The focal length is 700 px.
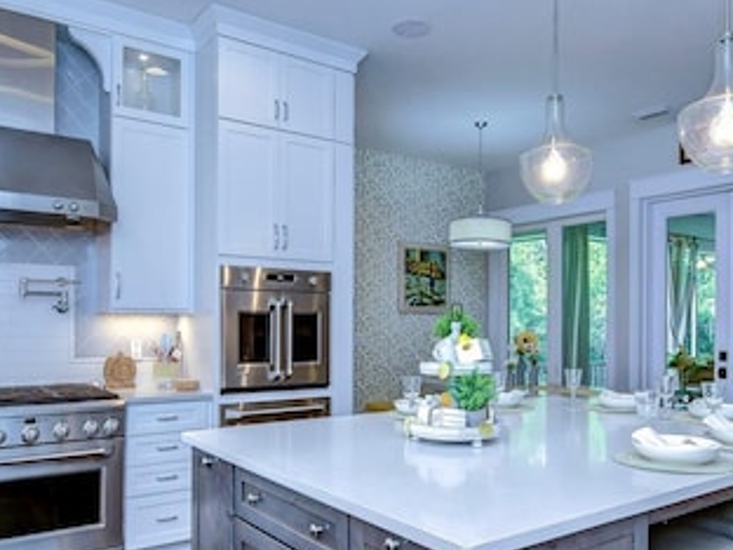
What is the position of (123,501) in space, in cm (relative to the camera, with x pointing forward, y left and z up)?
(359, 122, -115)

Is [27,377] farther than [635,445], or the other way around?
[27,377]

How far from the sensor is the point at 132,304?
3.96 meters

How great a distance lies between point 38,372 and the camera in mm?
3972

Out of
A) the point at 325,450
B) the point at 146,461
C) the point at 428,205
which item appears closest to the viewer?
the point at 325,450

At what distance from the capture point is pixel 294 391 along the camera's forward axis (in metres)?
4.08

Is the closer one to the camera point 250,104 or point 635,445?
point 635,445

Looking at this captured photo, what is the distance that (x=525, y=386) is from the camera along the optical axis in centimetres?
347

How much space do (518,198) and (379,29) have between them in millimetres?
3455

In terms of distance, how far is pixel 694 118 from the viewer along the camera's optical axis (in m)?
2.61

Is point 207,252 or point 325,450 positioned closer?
point 325,450

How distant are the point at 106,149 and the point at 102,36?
60 cm

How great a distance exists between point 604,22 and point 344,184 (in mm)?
1734

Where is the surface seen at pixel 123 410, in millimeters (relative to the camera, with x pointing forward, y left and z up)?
(3586, 1211, -681)

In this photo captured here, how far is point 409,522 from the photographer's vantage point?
1.40 m

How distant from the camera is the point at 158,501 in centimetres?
371

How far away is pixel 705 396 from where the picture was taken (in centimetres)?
261

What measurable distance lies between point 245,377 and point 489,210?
4.17 metres

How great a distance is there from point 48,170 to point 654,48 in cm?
342

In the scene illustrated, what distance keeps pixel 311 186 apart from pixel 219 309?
911 mm

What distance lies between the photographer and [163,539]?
3718 mm

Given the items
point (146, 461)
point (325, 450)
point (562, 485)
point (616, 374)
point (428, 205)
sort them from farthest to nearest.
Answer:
point (428, 205)
point (616, 374)
point (146, 461)
point (325, 450)
point (562, 485)

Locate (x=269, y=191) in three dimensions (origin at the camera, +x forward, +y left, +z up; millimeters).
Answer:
(4040, 544, 470)
